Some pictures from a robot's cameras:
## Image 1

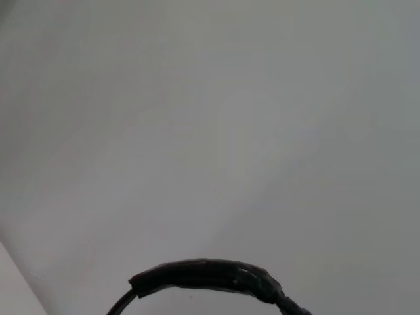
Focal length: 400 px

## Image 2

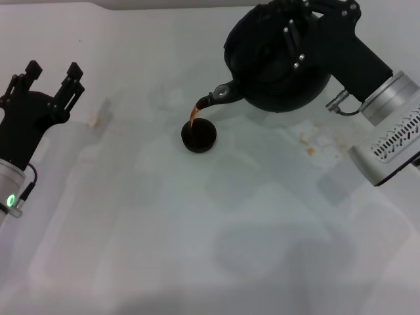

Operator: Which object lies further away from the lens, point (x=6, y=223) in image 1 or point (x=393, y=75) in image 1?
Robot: That's point (x=6, y=223) in image 1.
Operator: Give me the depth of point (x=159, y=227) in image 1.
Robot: 49.3 cm, roughly.
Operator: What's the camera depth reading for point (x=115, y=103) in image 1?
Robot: That's 57.0 cm.
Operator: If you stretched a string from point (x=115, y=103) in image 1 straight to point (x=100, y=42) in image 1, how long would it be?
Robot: roughly 10.6 cm
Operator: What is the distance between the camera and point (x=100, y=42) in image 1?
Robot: Approximately 60.4 cm.
